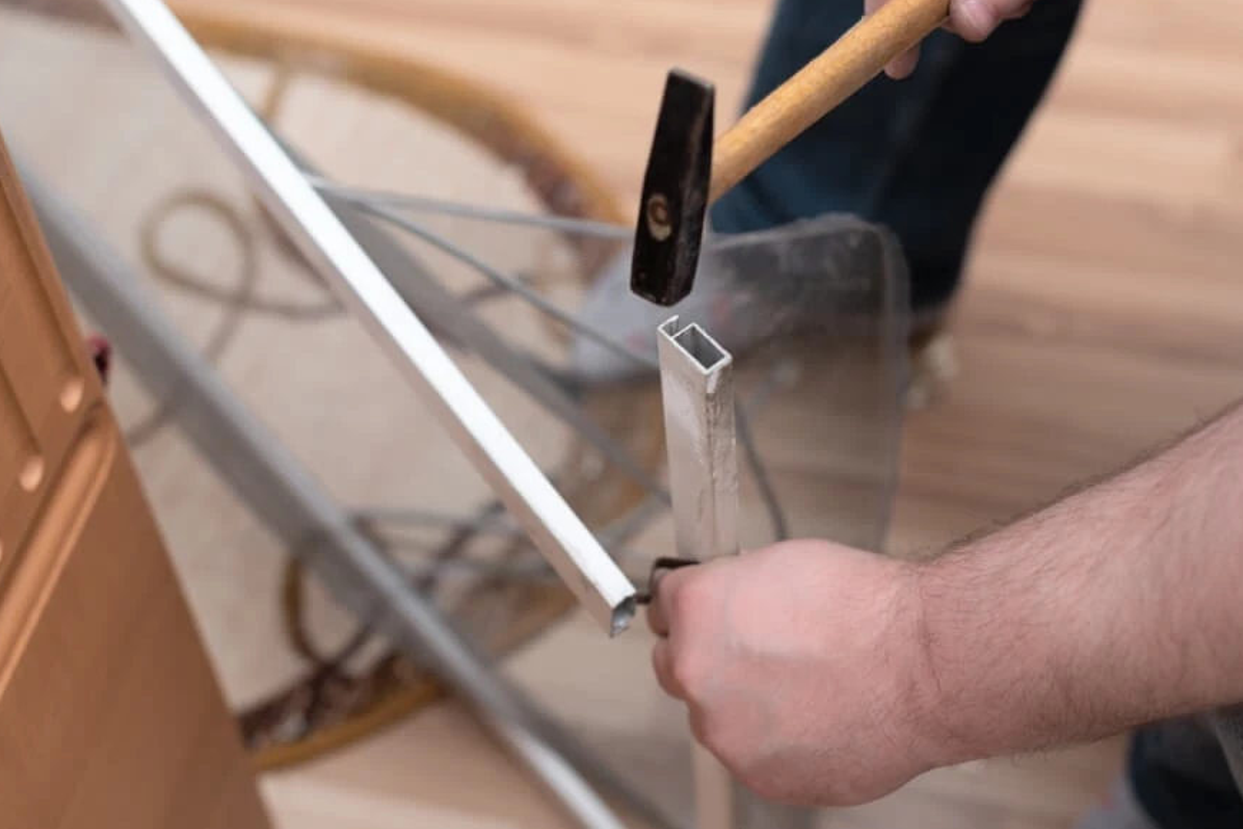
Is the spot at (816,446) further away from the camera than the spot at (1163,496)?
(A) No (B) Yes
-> (B) Yes
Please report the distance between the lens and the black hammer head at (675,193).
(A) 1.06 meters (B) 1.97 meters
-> (A) 1.06 meters
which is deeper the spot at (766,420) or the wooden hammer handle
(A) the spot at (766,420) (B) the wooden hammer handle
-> (A) the spot at (766,420)
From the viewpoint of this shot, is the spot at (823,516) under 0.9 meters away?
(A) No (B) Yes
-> (A) No
